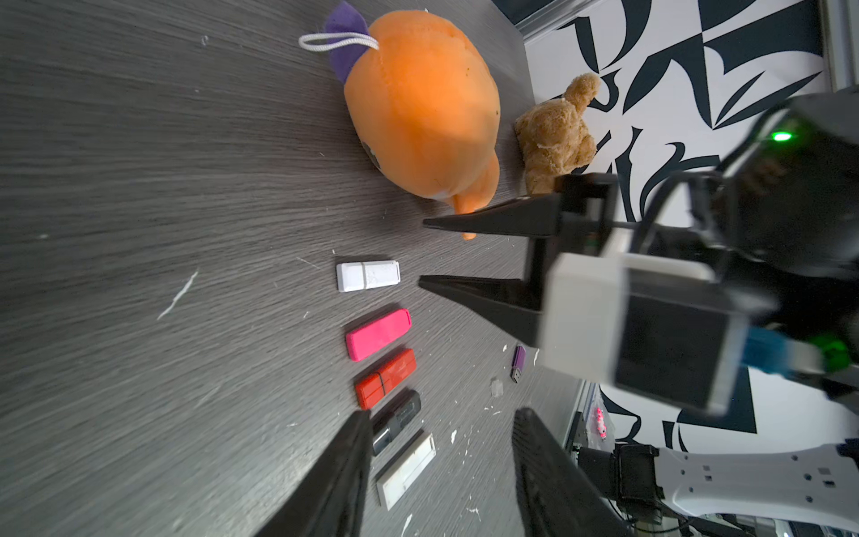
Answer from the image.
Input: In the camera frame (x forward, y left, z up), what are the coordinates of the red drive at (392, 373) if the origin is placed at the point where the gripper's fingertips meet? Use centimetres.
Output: [12.7, 3.4, -2.9]
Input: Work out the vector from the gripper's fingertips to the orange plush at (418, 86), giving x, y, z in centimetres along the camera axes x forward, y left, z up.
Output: [7.9, 1.1, 14.4]
